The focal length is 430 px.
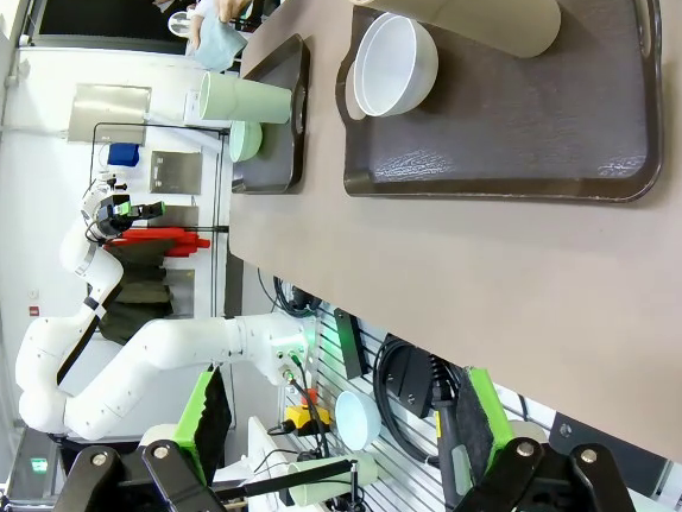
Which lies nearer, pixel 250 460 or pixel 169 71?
pixel 250 460

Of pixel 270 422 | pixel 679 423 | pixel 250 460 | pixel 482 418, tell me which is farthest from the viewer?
pixel 270 422

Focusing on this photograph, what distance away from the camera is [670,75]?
206mm

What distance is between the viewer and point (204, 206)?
4.18 meters

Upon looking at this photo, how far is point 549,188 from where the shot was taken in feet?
0.98

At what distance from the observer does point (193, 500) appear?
0.243ft

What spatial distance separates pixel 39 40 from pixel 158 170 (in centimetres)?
195.3

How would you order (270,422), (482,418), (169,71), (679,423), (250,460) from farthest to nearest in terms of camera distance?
1. (169,71)
2. (270,422)
3. (250,460)
4. (679,423)
5. (482,418)

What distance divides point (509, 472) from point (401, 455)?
69.2 centimetres

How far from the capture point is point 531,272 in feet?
1.06

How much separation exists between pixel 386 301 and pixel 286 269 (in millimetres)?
312

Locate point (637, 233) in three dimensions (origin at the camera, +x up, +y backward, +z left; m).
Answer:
(0.016, -0.241, -0.199)

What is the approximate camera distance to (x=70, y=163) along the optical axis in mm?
3518

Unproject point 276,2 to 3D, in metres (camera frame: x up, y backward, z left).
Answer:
(1.869, -2.782, 0.473)

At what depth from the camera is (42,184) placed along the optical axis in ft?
11.17

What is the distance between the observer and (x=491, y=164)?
355mm

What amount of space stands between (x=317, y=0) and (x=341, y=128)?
279 millimetres

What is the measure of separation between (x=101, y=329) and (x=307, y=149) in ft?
12.14

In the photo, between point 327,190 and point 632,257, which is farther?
point 327,190

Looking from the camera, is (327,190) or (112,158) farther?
(112,158)

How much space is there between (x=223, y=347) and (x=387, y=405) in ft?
1.35

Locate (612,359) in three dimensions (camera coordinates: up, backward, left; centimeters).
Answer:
(-7.2, -25.6, -19.1)

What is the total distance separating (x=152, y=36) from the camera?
371.6 centimetres
